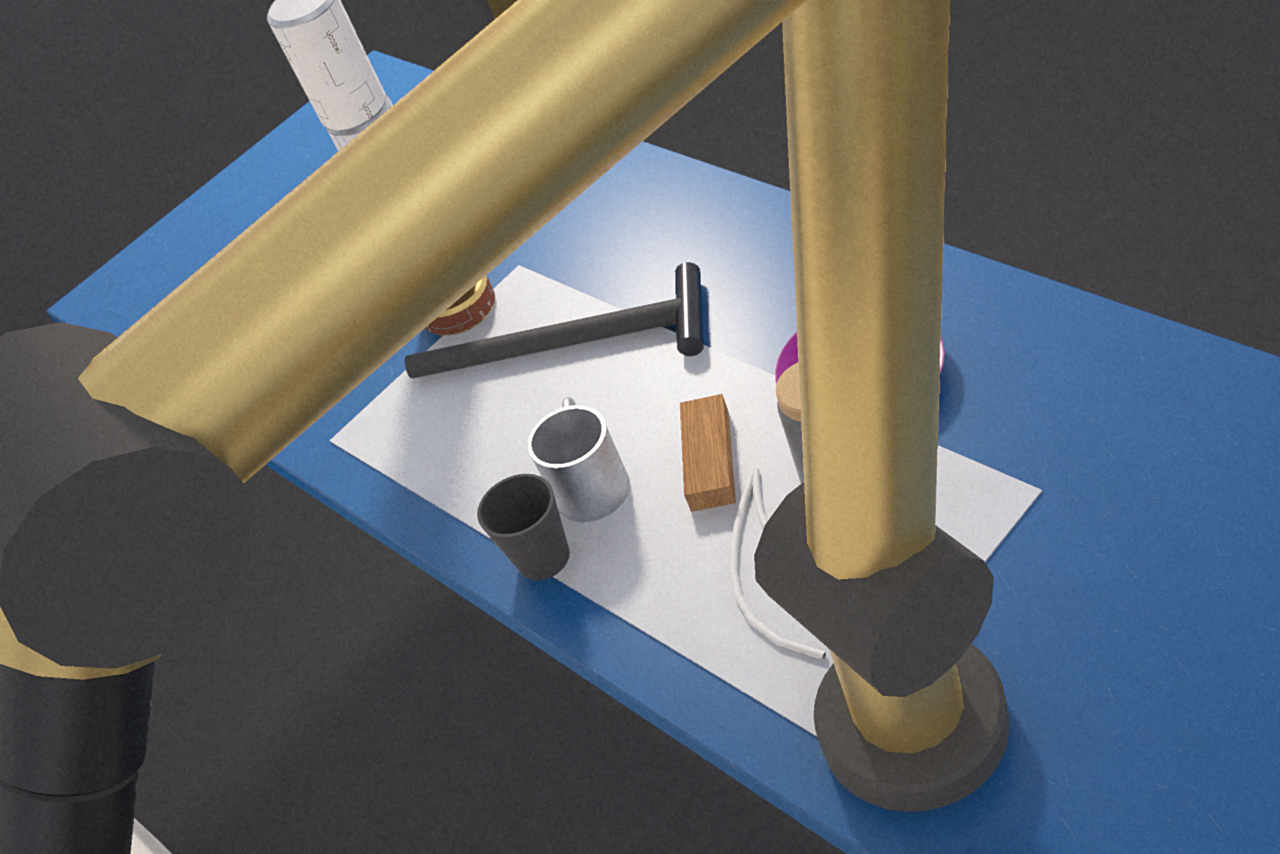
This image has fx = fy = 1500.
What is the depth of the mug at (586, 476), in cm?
137.1
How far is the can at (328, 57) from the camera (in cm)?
135.2
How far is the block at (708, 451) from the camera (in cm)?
134.7
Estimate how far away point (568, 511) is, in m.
1.356
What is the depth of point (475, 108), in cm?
63.3
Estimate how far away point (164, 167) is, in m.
3.685
